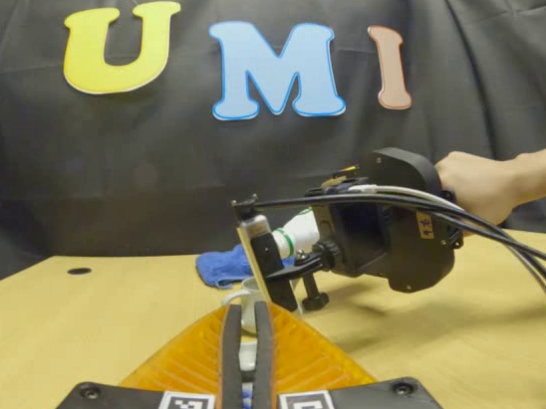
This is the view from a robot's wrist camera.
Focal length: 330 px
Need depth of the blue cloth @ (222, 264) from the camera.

About 61.1 centimetres.

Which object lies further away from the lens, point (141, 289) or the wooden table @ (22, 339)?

Point (141, 289).

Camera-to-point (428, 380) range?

About 22.9 centimetres.

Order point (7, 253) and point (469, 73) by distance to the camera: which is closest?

Point (7, 253).

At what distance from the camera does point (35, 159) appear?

About 67.8 centimetres.

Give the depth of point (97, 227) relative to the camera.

About 75.1 centimetres.

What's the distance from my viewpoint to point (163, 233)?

About 79.1 centimetres.

